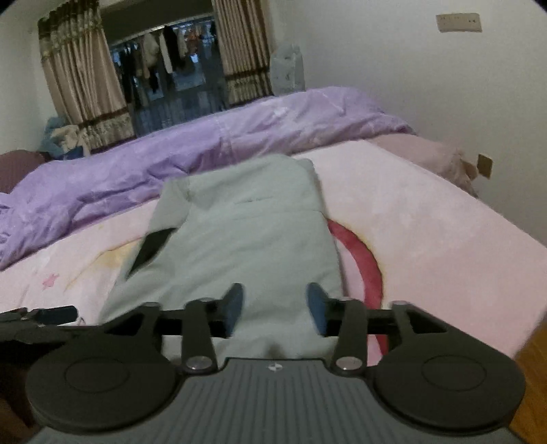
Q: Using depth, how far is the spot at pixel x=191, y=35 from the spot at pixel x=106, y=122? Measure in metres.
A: Best guess: 1.577 m.
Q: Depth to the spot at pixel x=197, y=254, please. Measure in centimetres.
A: 28.3 cm or so.
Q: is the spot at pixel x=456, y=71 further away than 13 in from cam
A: yes
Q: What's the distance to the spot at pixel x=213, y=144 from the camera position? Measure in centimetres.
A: 61.7 cm, roughly.
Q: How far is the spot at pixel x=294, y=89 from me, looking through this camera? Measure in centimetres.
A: Maybe 228.5 cm.
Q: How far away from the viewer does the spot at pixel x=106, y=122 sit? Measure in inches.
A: The spot at pixel x=106, y=122 sits about 75.9 in away.
